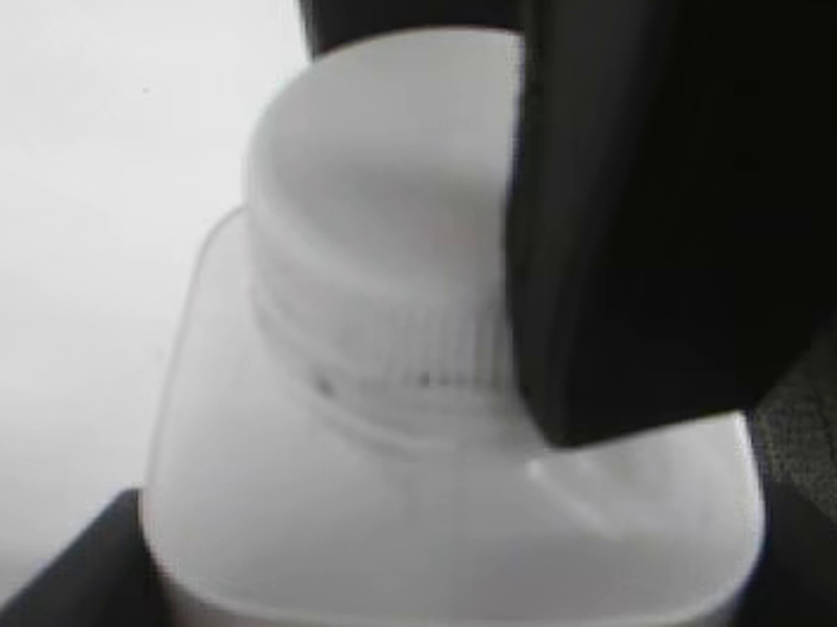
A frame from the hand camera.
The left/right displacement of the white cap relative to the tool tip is 0.6 cm to the left.
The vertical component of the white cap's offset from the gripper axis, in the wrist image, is 4.7 cm up.
